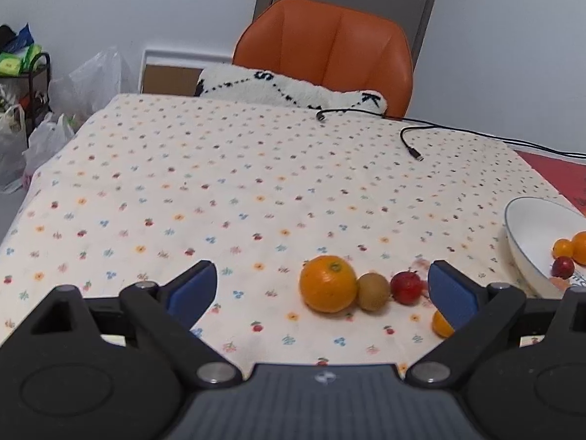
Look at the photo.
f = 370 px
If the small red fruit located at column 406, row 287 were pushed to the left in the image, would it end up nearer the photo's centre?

yes

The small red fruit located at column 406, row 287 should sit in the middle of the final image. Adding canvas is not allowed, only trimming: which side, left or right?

left

